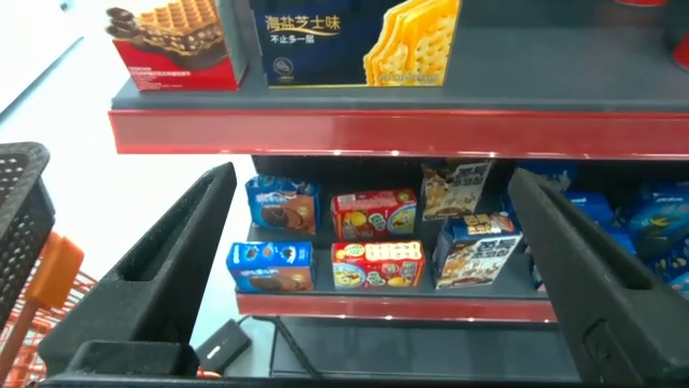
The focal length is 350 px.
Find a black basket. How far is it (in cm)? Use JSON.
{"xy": [27, 211], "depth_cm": 32.3}
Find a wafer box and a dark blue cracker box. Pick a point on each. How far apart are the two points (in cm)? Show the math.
Wafer box: pixel (348, 42), depth ≈ 27.2 cm
Dark blue cracker box: pixel (269, 265), depth ≈ 52.1 cm
Difference across the image ≈ 24.8 cm
Depth difference = 52.1 − 27.2 = 24.9 cm
Total distance = √(difference across the image² + depth difference²) = √(24.8² + 24.9²) = 35.1 cm
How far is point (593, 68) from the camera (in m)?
0.317
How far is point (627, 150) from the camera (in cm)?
30.0
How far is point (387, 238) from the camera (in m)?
0.640
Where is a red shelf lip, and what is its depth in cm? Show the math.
Position in the image: (420, 133)
Opposite edges: (398, 154), (399, 110)
Size in pixels = √((399 − 398)² + (154 − 110)²) = 44 px
Real size ≈ 3.8 cm
Distance from the camera = focal length × real size / size in pixels = 350 × 3.8 / 44 = 30.2 cm
